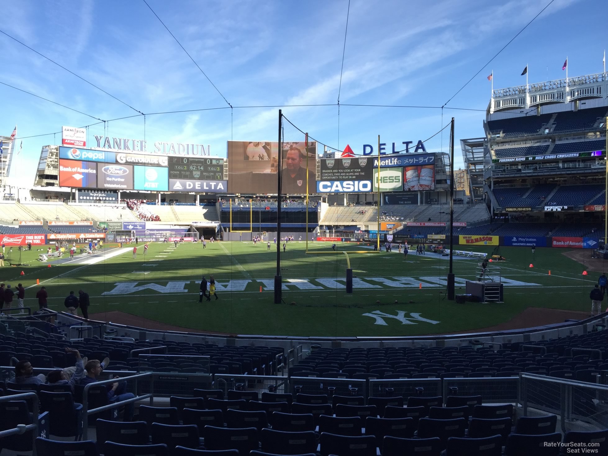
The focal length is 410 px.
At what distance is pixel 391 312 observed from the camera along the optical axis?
1889 centimetres

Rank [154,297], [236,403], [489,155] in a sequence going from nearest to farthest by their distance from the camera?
[236,403]
[154,297]
[489,155]

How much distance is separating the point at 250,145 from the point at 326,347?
70.4 metres

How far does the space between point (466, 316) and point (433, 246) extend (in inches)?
1375

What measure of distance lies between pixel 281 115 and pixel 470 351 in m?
12.6

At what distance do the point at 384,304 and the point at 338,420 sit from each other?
16.5 m

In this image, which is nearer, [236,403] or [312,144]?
[236,403]

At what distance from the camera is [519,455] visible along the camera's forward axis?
3.99 m

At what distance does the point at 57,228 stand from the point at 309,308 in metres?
50.6

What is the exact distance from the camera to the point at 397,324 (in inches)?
657

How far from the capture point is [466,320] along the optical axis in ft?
57.0

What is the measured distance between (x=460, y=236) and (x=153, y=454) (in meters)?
59.5

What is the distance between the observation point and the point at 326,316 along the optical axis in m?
18.0

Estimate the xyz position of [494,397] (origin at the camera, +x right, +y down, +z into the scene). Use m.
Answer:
(3.11, 2.76, 6.64)

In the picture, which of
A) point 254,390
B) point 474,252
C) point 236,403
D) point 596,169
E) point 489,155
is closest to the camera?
point 236,403

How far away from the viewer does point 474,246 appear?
54.2m

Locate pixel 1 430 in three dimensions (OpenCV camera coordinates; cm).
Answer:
(-343, 229, 462)

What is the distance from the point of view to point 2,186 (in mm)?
75312

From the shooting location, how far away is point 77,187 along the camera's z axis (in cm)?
7869

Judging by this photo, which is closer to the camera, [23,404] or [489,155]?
[23,404]

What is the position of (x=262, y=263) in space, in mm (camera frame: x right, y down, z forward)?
(-3820, 3266, 37281)

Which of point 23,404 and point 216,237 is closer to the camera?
point 23,404

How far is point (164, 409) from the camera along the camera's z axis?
194 inches
